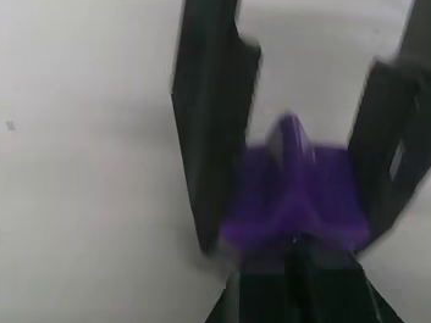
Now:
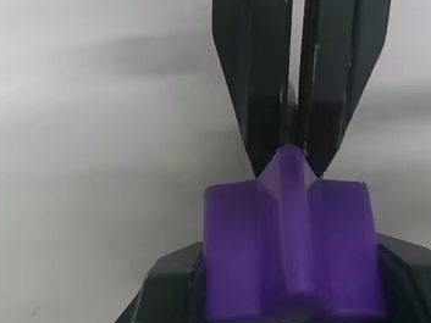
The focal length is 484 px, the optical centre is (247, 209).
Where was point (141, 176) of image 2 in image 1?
[167, 140]
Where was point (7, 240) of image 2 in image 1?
[46, 156]
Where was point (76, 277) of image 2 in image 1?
[90, 199]
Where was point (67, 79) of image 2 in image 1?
[133, 51]
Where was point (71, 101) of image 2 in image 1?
[131, 69]
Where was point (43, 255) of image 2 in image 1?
[70, 175]
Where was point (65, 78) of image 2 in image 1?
[132, 50]
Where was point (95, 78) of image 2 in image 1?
[156, 57]
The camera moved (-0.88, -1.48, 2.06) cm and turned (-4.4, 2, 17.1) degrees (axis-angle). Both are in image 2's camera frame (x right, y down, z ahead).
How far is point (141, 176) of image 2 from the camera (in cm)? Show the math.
Same point in image 1: (167, 140)
Lens distortion: small
Without the rotation = (167, 140) rotated by (4.4, -2, -17.1) degrees = (126, 131)
Disparity in y = 131 - 176 = -45 px
Pixels from centre = 131 - 209 = -78 px
Depth = (focal length * move down - pixels from centre * move ahead) / disparity = (484 * (-1.48) - (-78) * 2.06) / (-45) = (-716.32 - (-160.68)) / (-45) = -555.64 / (-45) = 12.3 cm
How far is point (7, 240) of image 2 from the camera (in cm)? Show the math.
Same point in image 1: (46, 156)
Lens distortion: small
Without the rotation = (46, 156) rotated by (4.4, -2, -17.1) degrees = (12, 183)
Disparity in y = 183 - 240 = -57 px
Pixels from centre = 183 - 209 = -26 px
Depth = (focal length * move down - pixels from centre * move ahead) / disparity = (484 * (-1.48) - (-26) * 2.06) / (-57) = (-716.32 - (-53.56)) / (-57) = -662.76 / (-57) = 11.6 cm
